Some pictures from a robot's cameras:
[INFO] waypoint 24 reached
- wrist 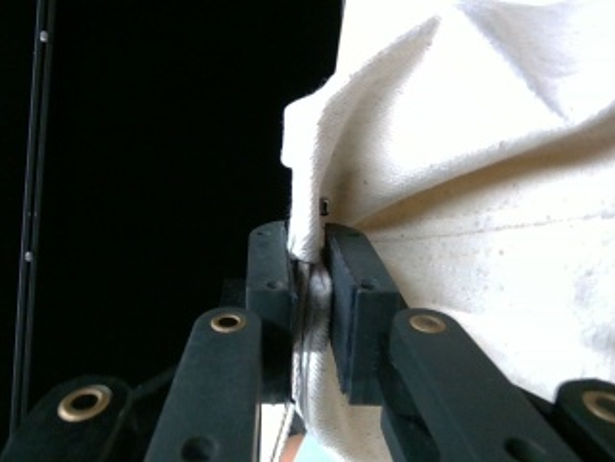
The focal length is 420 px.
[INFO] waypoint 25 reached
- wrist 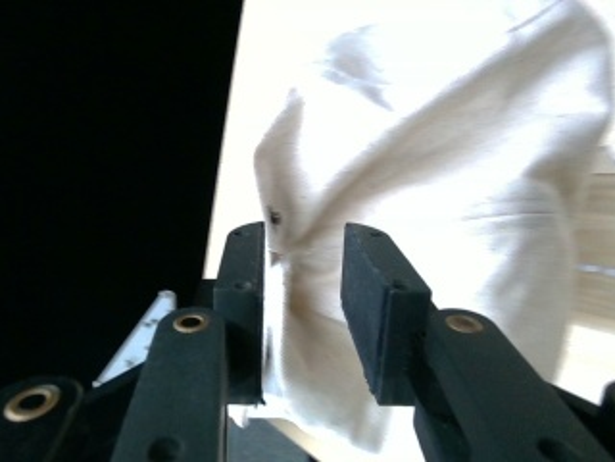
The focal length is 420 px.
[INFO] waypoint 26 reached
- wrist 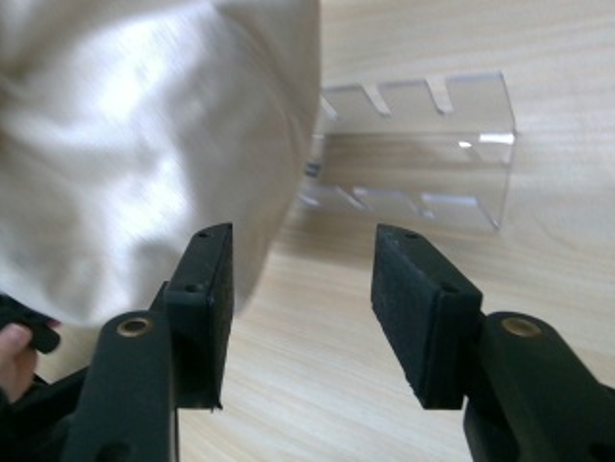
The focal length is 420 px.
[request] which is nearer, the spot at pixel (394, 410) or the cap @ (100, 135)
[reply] The cap @ (100, 135).
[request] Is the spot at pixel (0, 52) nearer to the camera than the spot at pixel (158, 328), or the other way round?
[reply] The spot at pixel (158, 328).
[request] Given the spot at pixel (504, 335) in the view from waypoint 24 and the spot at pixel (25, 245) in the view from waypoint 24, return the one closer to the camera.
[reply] The spot at pixel (504, 335) in the view from waypoint 24.
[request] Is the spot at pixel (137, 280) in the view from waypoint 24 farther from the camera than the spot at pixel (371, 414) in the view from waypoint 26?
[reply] Yes.
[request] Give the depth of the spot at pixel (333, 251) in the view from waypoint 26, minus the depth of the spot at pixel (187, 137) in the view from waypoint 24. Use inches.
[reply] -30.6 inches.
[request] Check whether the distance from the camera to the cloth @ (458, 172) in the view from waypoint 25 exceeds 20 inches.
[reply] No.
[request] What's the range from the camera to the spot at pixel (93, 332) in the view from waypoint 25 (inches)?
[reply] 42.7 inches.
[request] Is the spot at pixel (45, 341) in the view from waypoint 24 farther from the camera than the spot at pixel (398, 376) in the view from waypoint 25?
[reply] Yes.
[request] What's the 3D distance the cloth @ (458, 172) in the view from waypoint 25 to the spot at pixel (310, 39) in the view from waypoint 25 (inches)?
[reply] 15.0 inches.
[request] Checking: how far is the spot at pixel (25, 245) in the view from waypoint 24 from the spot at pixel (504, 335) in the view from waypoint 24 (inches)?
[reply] 43.1 inches.
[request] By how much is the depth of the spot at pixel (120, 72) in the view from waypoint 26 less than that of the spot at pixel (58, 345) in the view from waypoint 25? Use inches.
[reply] 34.8 inches.
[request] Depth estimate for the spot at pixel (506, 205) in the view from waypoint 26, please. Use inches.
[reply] 10.3 inches.
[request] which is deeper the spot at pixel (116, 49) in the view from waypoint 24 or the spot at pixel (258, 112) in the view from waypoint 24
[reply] The spot at pixel (258, 112) in the view from waypoint 24.
